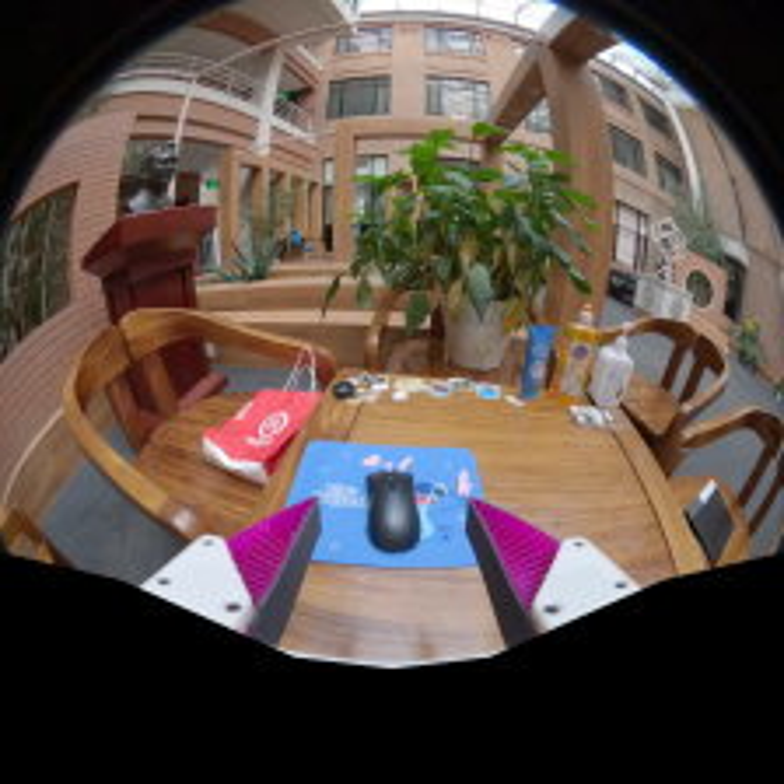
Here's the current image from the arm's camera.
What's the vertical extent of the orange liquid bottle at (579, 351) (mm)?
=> 171 mm.
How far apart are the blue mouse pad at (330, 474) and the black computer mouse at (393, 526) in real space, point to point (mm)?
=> 141 mm.
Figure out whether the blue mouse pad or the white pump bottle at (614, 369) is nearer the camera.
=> The blue mouse pad.
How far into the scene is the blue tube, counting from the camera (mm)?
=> 553 mm.
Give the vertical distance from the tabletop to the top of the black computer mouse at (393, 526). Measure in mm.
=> 44 mm.
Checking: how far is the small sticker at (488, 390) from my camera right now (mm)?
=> 640 mm.
